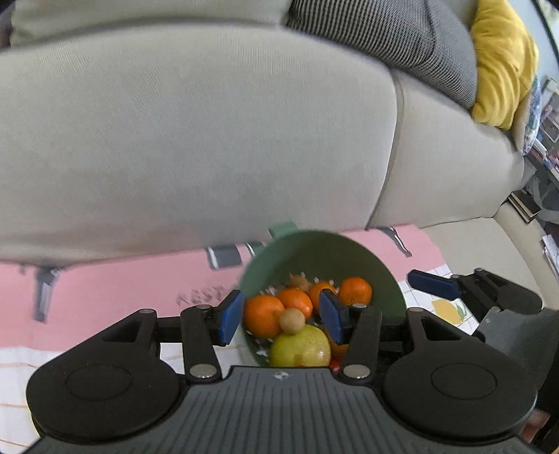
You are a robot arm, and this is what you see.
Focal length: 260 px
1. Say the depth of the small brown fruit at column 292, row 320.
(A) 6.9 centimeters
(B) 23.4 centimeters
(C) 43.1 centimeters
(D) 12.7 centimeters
B
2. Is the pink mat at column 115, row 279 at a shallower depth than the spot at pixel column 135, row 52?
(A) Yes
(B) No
B
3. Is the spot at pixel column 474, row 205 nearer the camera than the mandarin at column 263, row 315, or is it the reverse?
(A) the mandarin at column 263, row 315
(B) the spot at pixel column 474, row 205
A
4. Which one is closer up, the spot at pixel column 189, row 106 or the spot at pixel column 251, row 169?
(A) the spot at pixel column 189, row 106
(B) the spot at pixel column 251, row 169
A
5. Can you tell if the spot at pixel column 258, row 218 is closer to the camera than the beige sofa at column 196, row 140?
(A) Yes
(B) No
B
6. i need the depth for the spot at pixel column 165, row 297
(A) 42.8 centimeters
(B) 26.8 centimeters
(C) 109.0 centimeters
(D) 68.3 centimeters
B
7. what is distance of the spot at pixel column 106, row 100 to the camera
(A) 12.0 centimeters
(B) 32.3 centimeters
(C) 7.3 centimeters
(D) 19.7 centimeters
D
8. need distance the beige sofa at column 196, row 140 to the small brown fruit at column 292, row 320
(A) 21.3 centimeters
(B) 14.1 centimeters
A
